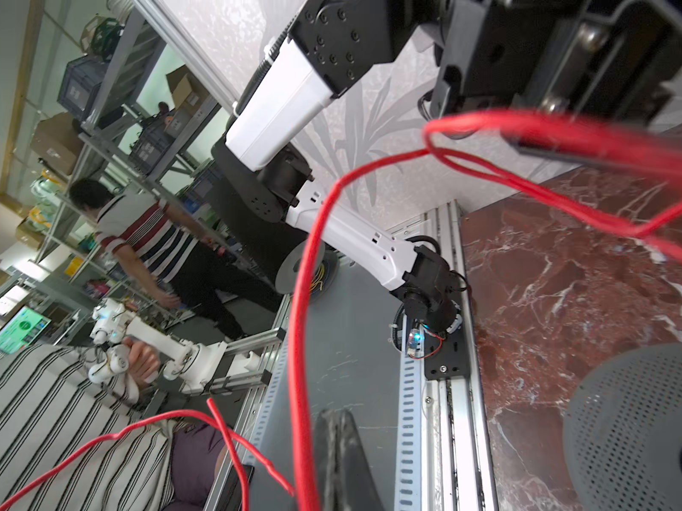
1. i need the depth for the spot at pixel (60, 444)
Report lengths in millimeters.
597
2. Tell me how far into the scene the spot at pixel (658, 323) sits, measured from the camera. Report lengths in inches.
13.6
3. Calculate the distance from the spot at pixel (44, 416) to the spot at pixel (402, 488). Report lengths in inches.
29.6
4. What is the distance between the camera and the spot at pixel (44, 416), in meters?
0.598
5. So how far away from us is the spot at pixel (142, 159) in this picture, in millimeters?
2281
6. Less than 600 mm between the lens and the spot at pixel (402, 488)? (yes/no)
Yes
